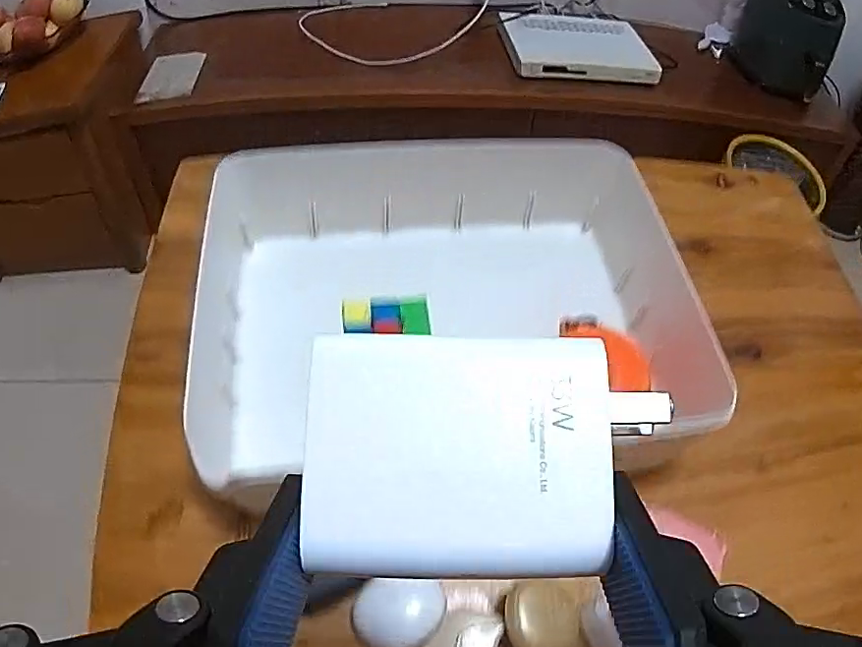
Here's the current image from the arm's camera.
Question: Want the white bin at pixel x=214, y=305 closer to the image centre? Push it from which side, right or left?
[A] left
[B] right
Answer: A

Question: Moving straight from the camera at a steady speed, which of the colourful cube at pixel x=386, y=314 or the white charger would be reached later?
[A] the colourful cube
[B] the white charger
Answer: A

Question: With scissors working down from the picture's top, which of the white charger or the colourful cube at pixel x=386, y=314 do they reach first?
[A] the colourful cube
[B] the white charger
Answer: A

